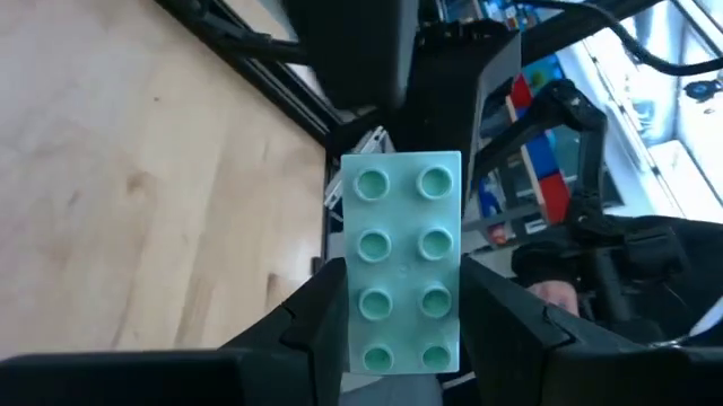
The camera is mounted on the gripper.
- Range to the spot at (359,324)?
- 4.0 in.
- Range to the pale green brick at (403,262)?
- 3.9 in.
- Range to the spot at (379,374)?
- 4.0 in.
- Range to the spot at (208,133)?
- 16.1 in.
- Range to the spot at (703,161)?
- 147.1 in.
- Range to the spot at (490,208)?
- 138.8 in.
